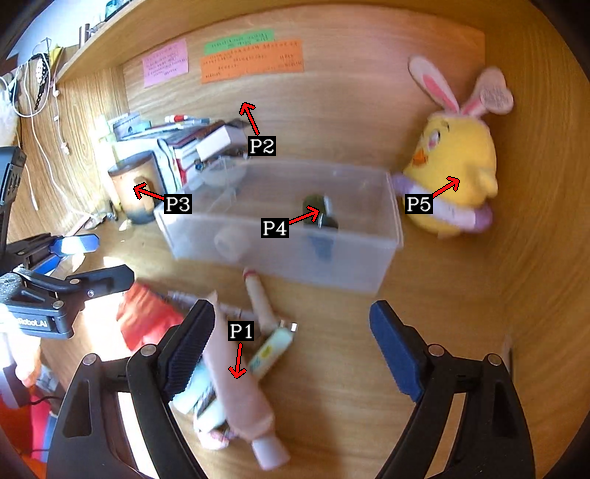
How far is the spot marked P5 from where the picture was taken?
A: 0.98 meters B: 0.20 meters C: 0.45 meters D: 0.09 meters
B
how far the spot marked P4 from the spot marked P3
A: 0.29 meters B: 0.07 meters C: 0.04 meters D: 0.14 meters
A
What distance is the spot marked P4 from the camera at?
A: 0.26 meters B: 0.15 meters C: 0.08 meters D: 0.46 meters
A
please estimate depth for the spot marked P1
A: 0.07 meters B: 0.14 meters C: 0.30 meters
B
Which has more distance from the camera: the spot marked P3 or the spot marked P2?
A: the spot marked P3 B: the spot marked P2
B
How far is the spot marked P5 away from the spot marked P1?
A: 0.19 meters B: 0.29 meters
B
